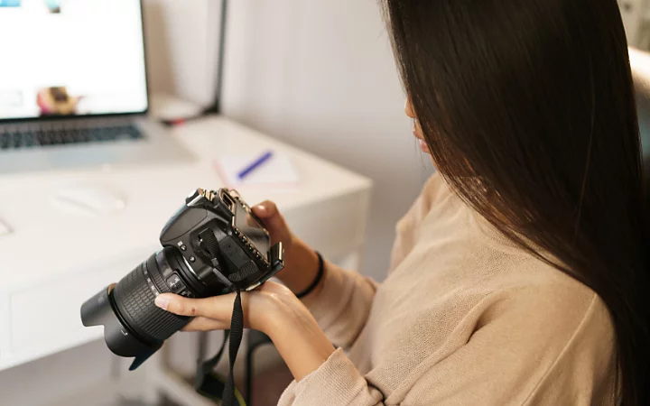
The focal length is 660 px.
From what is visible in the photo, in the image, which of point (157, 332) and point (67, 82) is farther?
point (67, 82)

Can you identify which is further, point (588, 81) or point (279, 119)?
point (279, 119)

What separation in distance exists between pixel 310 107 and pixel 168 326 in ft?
2.62

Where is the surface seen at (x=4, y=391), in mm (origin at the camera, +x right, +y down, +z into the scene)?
(-651, 382, 1339)

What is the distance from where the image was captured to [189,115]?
1379 mm

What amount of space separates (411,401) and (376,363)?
0.31 feet

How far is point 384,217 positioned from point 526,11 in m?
0.86

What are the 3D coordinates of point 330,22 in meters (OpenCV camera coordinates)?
(0.01, -0.36, 1.31)

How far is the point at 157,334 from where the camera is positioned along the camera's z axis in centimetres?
72

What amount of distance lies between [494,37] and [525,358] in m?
0.28

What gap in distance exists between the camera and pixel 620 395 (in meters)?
0.67

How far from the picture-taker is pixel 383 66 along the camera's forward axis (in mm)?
1258

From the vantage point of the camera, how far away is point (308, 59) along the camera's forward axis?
1.38m

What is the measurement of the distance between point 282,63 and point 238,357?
627mm

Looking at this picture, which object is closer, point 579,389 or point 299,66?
point 579,389

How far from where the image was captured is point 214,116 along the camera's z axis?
142cm

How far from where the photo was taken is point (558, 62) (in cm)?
56

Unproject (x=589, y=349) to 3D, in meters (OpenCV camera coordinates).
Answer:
(0.24, 0.13, 0.60)

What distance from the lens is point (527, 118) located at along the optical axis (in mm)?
567

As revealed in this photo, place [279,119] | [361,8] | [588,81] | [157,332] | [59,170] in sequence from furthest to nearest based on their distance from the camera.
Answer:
[279,119]
[361,8]
[59,170]
[157,332]
[588,81]

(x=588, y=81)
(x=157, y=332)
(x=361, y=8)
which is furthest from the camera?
(x=361, y=8)

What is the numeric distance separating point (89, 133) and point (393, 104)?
564 millimetres

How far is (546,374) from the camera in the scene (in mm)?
588
